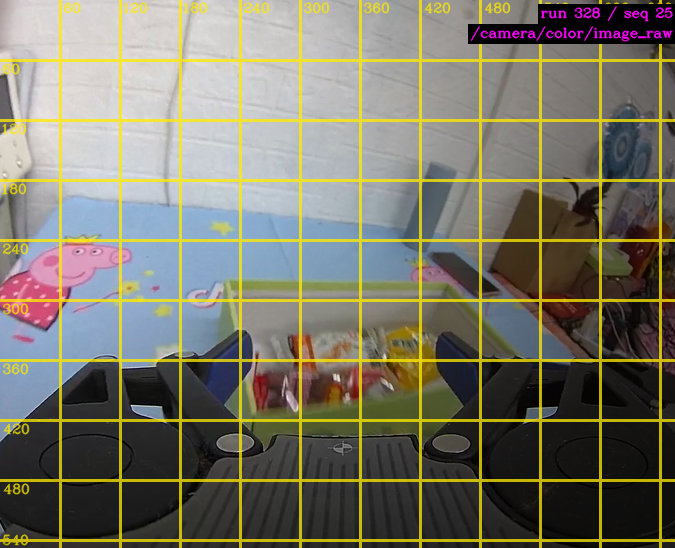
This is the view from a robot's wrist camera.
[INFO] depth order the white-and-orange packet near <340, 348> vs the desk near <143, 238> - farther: desk
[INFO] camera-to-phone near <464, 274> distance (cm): 71.3
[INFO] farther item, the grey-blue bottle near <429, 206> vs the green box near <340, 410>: grey-blue bottle
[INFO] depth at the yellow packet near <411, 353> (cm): 39.9
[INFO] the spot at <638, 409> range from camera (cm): 5.8
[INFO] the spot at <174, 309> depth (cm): 41.4
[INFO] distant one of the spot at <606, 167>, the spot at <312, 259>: spot at <606, 167>
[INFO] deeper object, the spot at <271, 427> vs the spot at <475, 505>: spot at <271, 427>
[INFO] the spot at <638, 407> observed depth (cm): 5.9
